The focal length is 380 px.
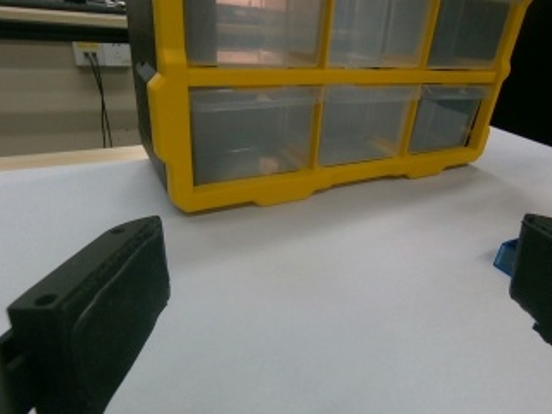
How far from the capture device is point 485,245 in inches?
12.26

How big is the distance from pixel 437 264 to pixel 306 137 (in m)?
0.16

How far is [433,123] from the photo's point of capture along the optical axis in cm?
42.4

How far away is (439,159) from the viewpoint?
17.08 inches

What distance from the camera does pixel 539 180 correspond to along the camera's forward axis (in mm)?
450

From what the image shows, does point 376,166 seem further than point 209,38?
Yes

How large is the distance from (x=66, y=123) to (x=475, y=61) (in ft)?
5.90

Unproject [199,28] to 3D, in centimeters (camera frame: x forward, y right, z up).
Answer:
(26.8, -5.4, 12.6)

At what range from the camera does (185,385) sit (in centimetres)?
18.6

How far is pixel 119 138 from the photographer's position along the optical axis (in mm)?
1884

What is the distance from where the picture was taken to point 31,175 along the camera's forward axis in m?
0.38

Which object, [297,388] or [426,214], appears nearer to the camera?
[297,388]

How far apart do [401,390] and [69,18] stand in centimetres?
180.4

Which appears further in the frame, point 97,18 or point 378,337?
point 97,18

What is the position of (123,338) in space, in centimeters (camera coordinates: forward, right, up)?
(7.6, -3.0, -2.6)

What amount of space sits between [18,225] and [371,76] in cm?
32.1

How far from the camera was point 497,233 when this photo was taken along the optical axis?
33.0cm

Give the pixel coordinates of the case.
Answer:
[508,257]
